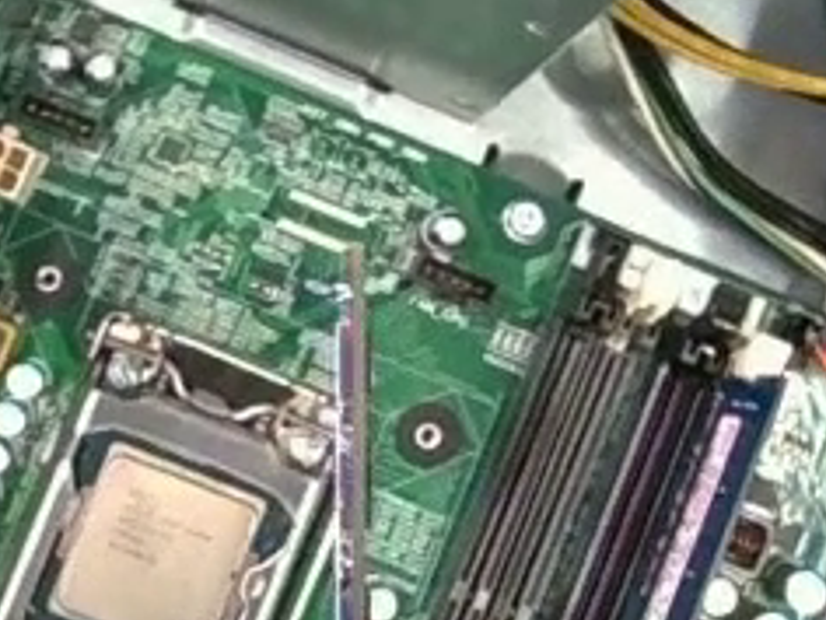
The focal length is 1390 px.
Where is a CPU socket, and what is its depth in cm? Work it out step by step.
Position in the image: (180, 509)
Edges: (44, 500), (281, 587)
Size in pixels = √((281 - 44)² + (587 - 500)²) = 252 px
Physical size ≈ 4.5 cm
Depth = focal length · physical size / size in pixels = 1390 · 4.5 / 252 = 24.8 cm
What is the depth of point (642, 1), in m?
0.241
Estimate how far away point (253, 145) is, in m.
0.257
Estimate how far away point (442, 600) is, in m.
0.249
